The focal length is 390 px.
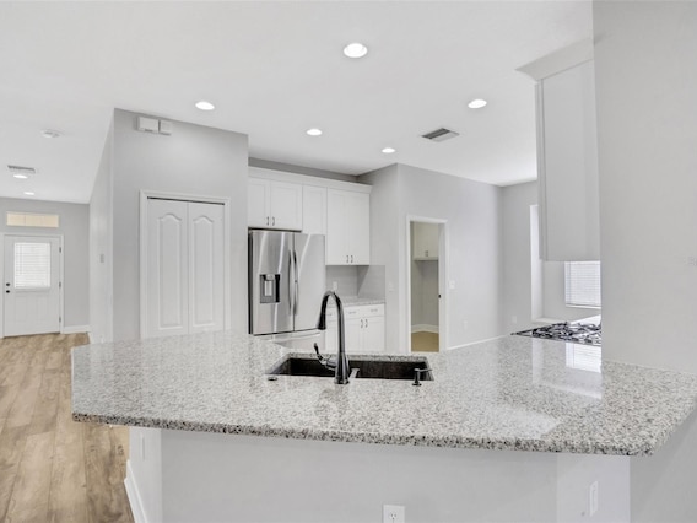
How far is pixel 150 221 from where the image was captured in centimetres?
328

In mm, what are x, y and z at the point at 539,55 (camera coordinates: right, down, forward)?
(1204, -1301, 2483)

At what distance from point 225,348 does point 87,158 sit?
3975mm

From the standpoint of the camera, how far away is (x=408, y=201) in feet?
16.7

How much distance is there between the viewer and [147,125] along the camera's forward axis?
10.6ft

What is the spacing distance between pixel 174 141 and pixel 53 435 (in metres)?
2.58

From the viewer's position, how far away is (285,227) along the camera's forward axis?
180 inches

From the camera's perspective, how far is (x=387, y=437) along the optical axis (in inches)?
38.6

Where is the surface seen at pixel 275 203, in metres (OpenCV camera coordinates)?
(-0.85, -0.68, 4.47)

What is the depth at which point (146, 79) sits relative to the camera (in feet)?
8.76

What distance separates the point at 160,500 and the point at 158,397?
1.22 feet

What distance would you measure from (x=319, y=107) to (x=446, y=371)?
248 centimetres

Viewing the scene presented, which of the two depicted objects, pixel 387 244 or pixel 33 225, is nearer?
pixel 387 244

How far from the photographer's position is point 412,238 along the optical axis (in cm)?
841

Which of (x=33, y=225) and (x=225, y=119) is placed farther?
(x=33, y=225)

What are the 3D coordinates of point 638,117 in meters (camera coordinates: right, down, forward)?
(1.18, -0.59, 1.61)

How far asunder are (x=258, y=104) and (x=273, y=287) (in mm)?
1719

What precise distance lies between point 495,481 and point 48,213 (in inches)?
355

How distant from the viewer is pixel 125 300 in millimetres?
3175

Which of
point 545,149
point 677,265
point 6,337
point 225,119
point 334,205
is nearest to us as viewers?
point 677,265

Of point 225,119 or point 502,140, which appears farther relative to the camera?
point 502,140

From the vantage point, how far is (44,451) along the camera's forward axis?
273cm

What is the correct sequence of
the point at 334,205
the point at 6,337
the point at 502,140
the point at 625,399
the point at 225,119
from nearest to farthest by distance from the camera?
the point at 625,399 → the point at 225,119 → the point at 502,140 → the point at 334,205 → the point at 6,337
